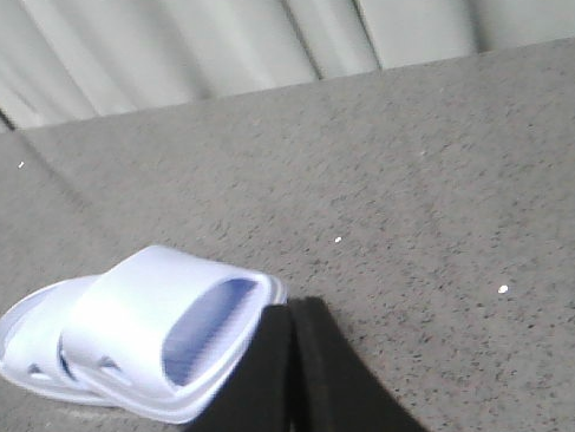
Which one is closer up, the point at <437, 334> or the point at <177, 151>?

point at <437, 334>

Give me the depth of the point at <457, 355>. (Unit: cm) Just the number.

32.4

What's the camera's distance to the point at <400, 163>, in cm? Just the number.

46.3

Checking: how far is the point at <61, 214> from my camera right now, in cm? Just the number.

66.6

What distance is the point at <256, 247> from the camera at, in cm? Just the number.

46.8

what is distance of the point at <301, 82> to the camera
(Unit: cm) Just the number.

63.5

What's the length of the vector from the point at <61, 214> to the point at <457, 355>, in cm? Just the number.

49.7

